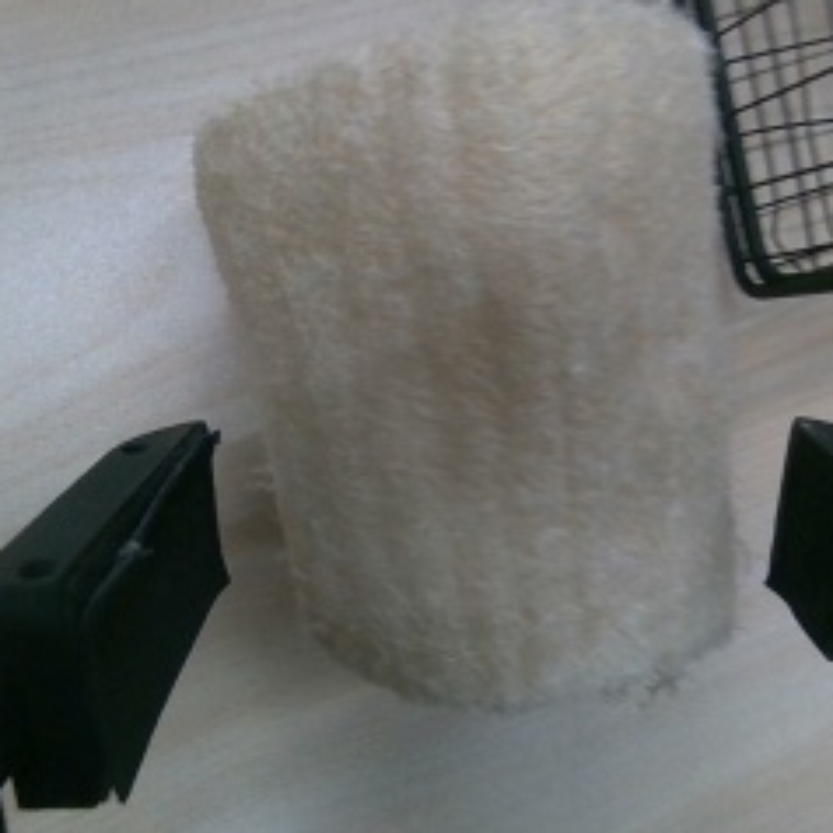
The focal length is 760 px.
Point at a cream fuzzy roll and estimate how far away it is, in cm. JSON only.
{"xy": [477, 348], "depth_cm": 7.8}
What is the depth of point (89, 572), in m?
0.067
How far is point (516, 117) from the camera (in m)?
0.072
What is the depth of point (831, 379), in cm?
15.8
